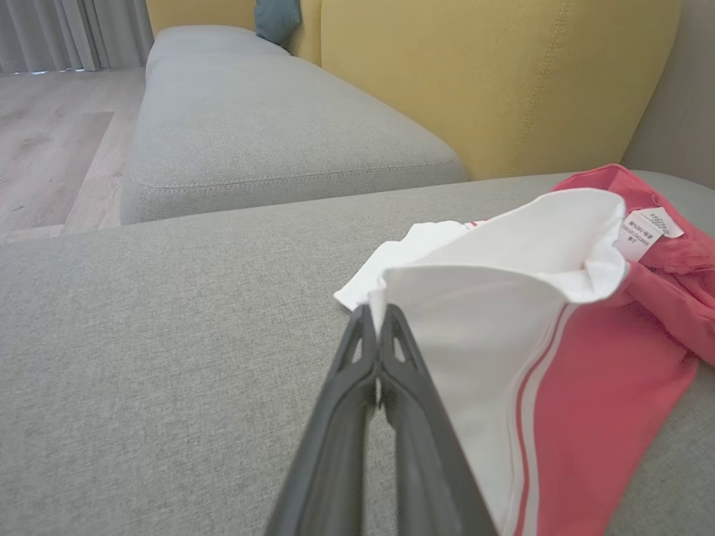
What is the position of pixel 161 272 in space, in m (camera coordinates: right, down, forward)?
(-0.142, 0.003, 0.270)

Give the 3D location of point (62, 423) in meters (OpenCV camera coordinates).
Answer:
(-0.140, 0.074, 0.171)

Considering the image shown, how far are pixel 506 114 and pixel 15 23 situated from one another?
360.4 cm

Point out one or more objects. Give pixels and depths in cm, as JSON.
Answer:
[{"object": "yellow backrest", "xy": [495, 74], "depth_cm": 60.7}]

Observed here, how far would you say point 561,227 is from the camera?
0.131 m

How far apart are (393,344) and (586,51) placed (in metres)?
0.651

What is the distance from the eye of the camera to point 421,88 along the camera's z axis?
0.811 meters

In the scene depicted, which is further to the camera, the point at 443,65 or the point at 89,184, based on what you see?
the point at 89,184

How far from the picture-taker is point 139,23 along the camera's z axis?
284.5cm

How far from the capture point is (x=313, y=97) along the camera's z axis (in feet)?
2.553

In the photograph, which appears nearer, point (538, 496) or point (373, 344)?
point (373, 344)

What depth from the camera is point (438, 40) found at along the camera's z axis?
73.6cm

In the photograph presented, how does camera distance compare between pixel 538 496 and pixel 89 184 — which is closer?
pixel 538 496

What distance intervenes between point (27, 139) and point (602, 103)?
2064mm

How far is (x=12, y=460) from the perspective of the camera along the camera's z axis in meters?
0.156

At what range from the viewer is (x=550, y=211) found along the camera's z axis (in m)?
0.130

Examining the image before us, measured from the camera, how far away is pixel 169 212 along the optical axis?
1.612ft

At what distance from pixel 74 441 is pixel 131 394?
0.029 meters
